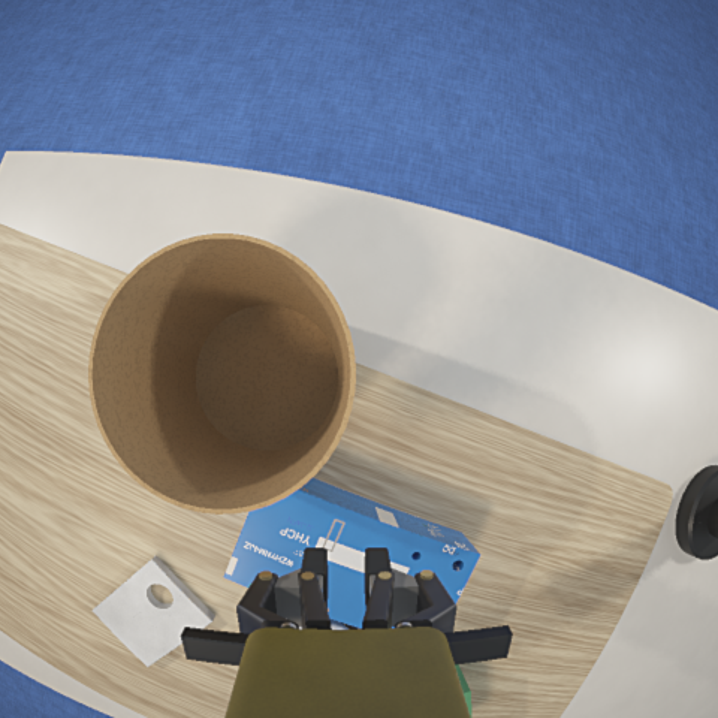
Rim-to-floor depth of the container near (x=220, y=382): 13.3cm
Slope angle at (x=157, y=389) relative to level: 88°
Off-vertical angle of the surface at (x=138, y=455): 0°
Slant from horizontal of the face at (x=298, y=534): 0°
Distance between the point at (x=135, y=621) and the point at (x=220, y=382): 20.8cm
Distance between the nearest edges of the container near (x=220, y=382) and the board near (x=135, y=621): 11.1cm
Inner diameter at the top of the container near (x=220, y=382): 10.6cm
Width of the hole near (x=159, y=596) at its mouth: 2.2cm
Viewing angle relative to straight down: 4°
